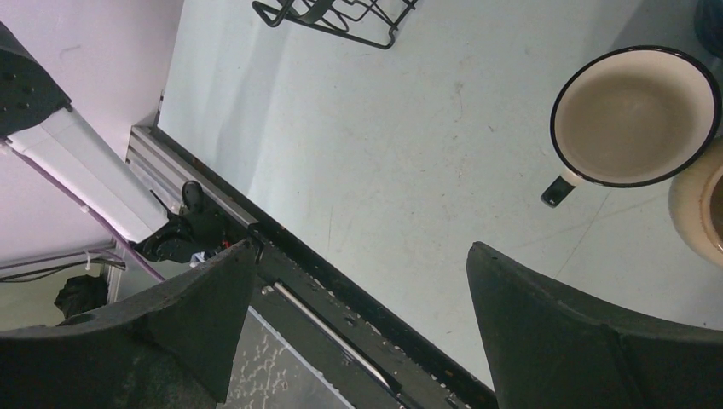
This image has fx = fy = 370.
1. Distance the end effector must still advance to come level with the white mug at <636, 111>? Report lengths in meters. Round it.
It's 0.17 meters.
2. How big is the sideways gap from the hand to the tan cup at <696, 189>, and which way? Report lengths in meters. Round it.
Close to 0.21 meters to the right.
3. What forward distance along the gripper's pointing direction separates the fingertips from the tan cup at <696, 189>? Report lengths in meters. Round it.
Estimated 0.07 meters.
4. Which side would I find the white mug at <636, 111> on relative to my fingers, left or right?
Pretty sure it's right.
